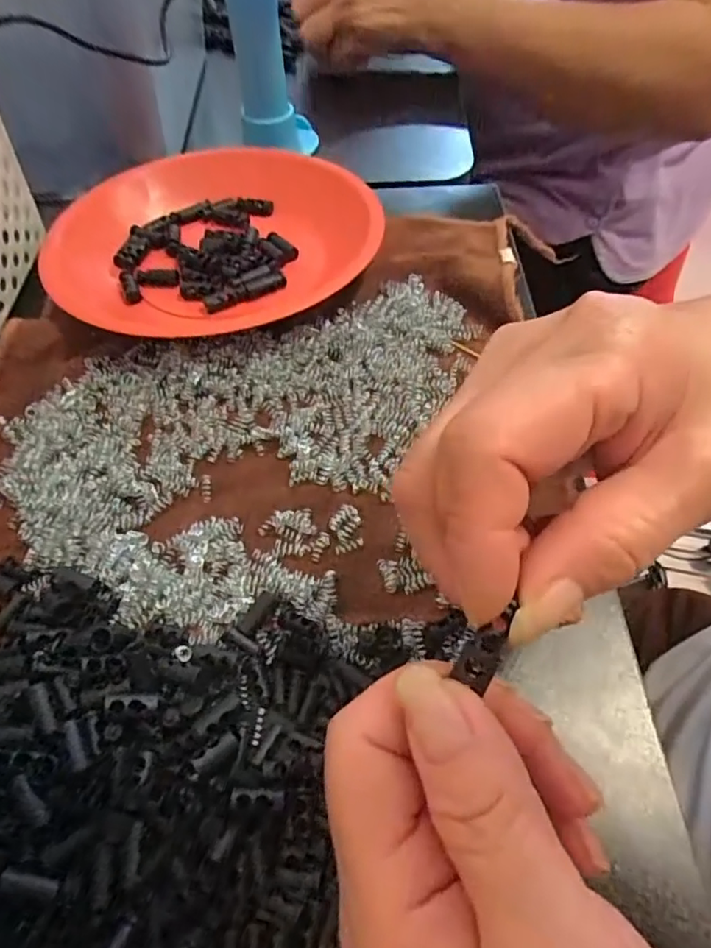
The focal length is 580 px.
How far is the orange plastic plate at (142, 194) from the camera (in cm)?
36.3
